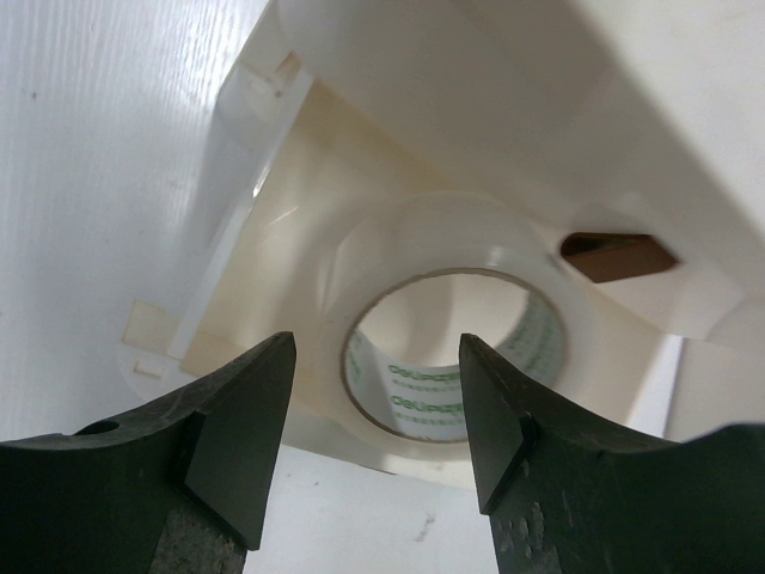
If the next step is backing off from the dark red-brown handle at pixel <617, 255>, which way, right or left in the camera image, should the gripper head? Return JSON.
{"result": "left"}
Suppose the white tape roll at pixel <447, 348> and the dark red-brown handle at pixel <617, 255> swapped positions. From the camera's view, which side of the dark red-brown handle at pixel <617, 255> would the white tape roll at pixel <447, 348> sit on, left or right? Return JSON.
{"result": "right"}
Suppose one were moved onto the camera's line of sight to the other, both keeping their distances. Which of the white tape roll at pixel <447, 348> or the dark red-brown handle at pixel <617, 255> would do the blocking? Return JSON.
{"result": "the dark red-brown handle"}
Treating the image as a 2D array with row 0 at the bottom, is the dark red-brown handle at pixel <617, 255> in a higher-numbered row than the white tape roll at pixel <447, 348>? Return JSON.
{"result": "yes"}
